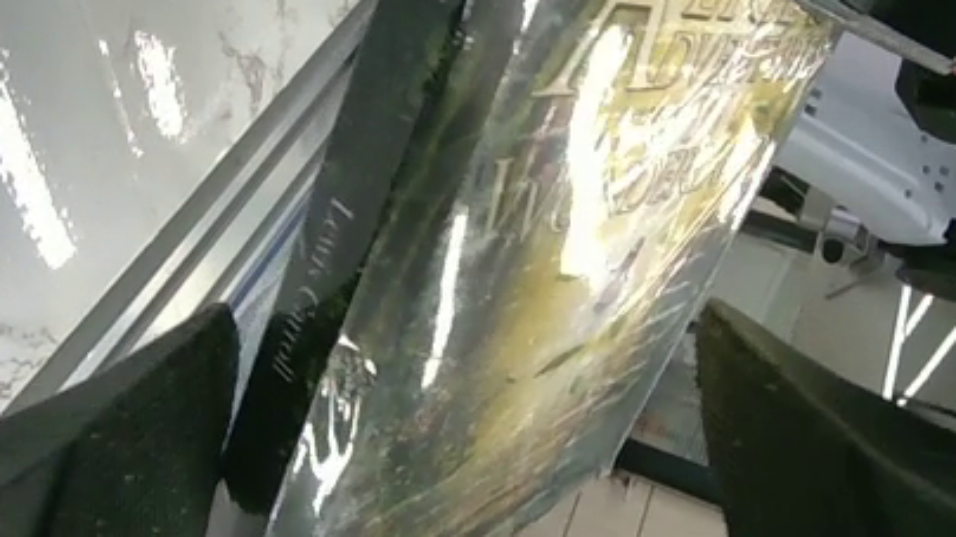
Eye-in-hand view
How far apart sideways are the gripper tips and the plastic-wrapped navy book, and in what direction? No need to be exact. 0.02 m right
